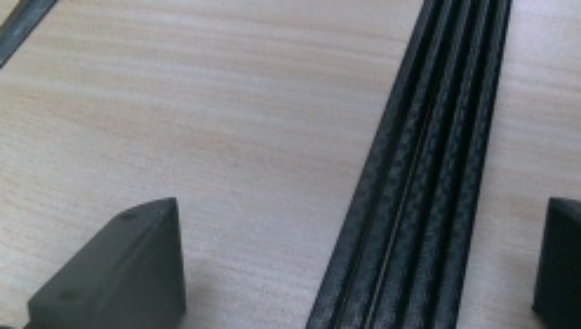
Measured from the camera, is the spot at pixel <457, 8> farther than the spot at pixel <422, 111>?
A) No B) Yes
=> B
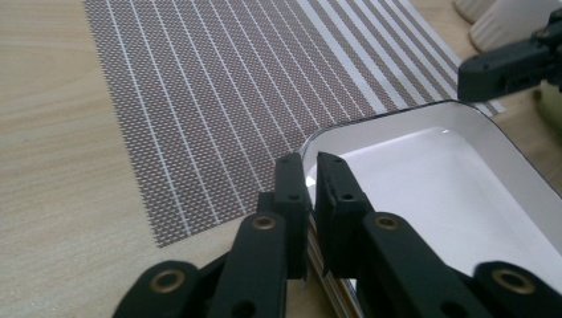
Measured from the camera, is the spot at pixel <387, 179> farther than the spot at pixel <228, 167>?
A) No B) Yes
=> B
